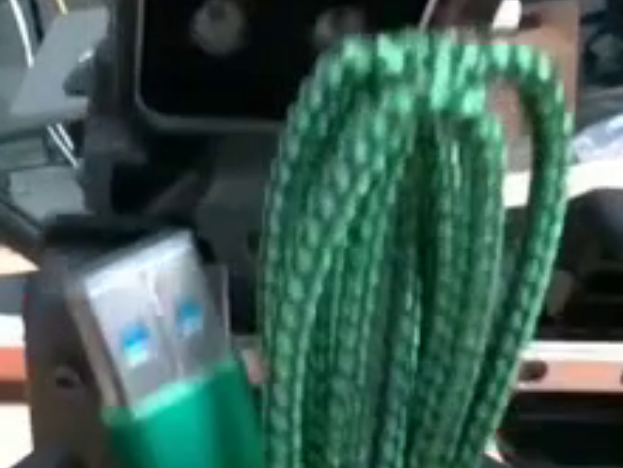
closest between the point at 147,384 and the point at 190,215: the point at 147,384
the point at 568,413 z distance from camera: 175 millimetres
the point at 613,401 depth (from camera): 173 millimetres
the point at 119,424 distance from lens: 89 millimetres
3D distance between the point at 190,215 and the point at 463,317: 62 millimetres
the point at 463,317 depth (from camera): 86 millimetres
